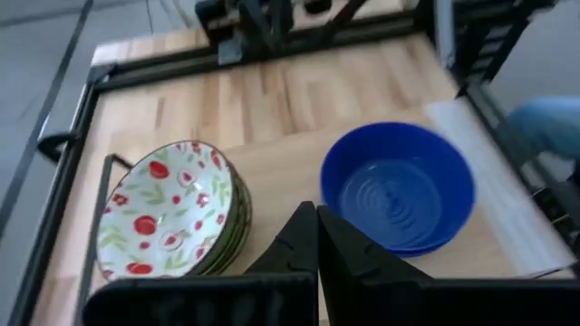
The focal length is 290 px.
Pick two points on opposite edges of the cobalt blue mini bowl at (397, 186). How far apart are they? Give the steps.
Actual size: about 12.5 cm
Edges: (340, 139), (460, 228)
Apparent size = sqrt((460 - 340)^2 + (228 - 139)^2) = 149 px
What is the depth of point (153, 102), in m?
0.53
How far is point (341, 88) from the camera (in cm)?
48.6
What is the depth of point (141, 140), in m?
0.48
